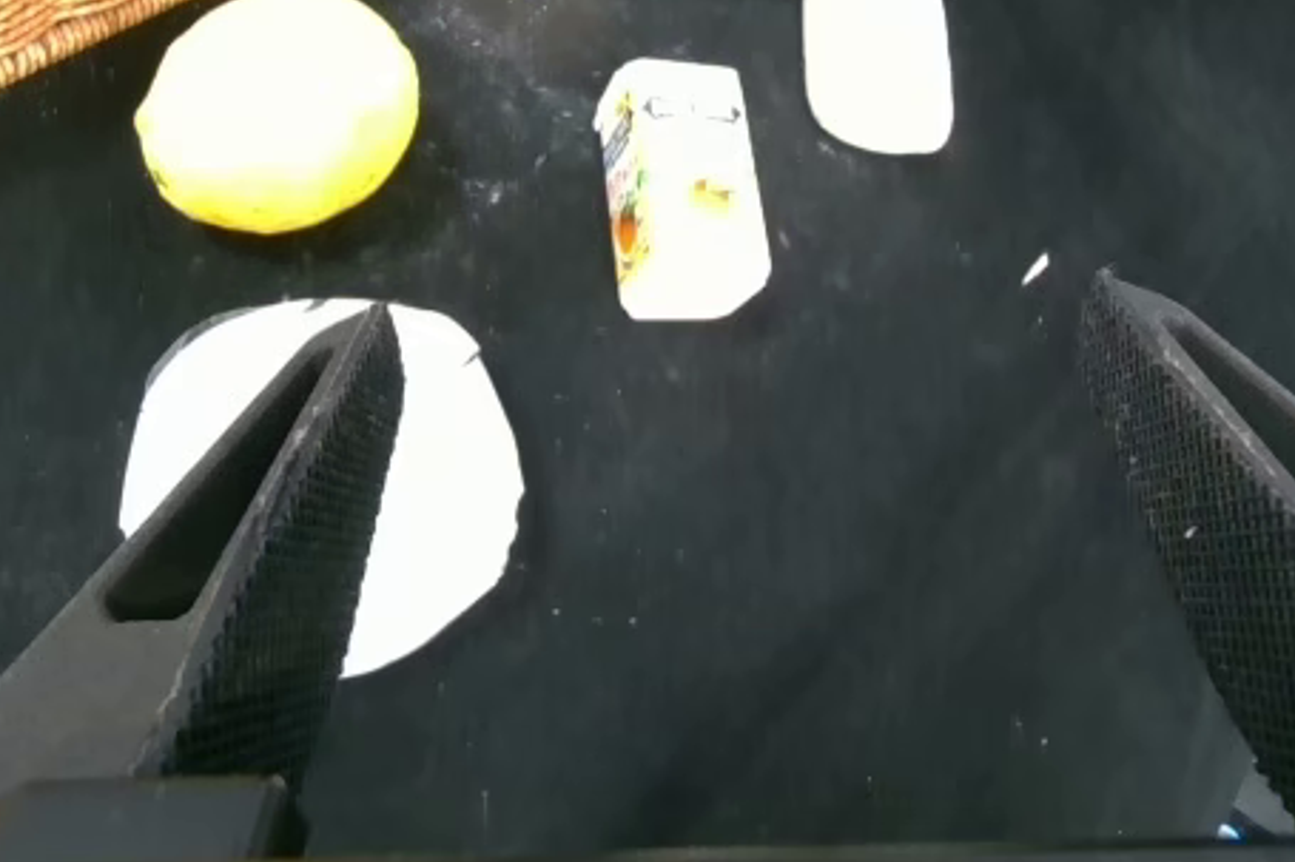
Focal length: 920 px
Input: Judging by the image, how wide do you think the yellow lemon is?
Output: Approximately 77 mm
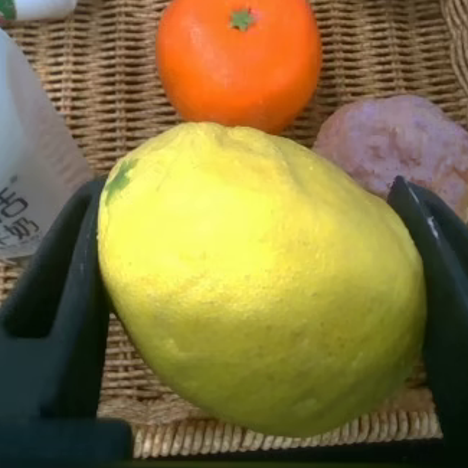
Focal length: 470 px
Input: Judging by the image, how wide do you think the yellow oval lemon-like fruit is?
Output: Approximately 73 mm
